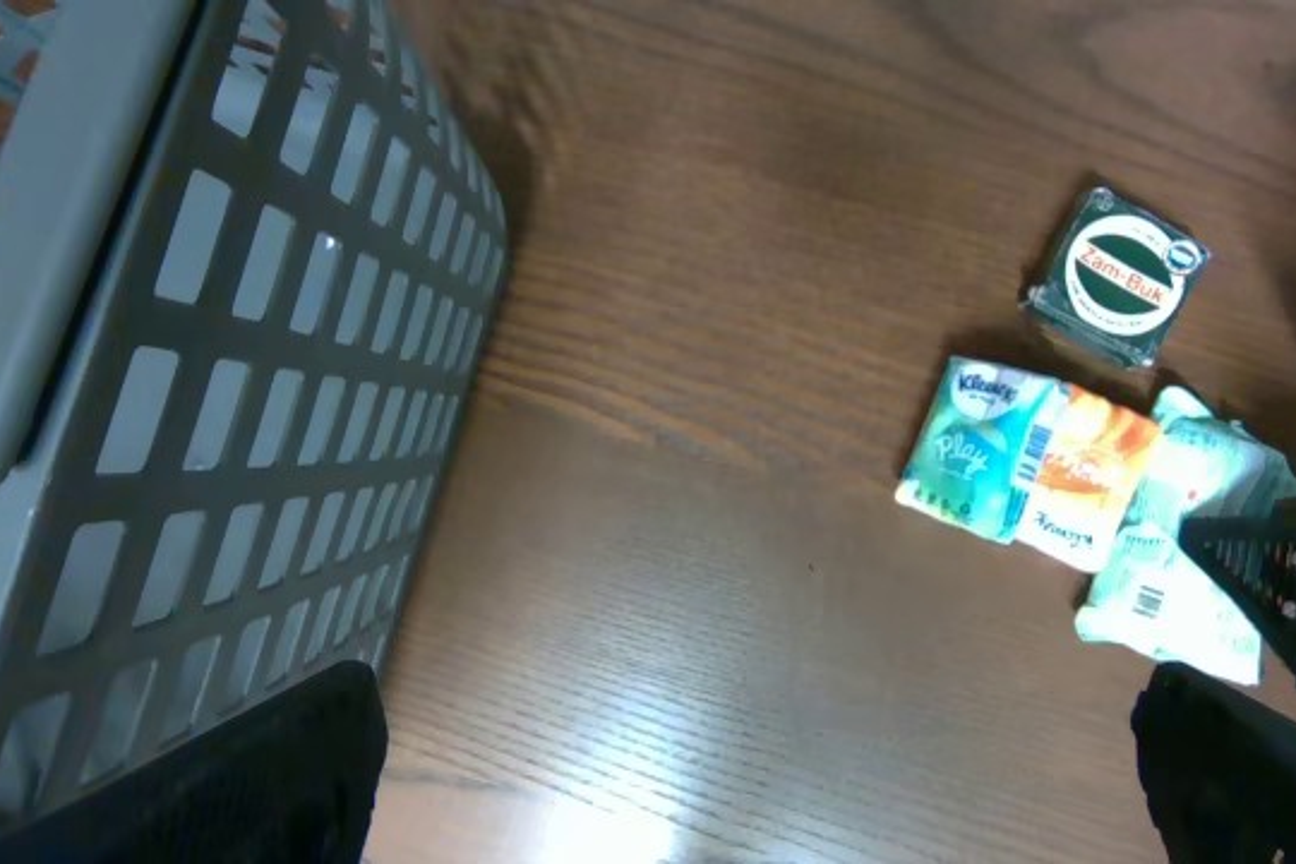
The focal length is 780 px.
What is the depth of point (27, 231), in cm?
12.8
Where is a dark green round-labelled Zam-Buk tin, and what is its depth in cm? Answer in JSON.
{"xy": [1126, 262], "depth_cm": 35.8}
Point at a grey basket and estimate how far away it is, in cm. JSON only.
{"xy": [231, 325], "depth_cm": 17.6}
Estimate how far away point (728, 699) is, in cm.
37.7
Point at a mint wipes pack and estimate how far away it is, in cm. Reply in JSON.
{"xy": [978, 454], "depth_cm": 34.0}
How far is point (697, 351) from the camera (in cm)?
38.5
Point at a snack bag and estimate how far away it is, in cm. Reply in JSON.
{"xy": [1107, 440], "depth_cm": 35.1}
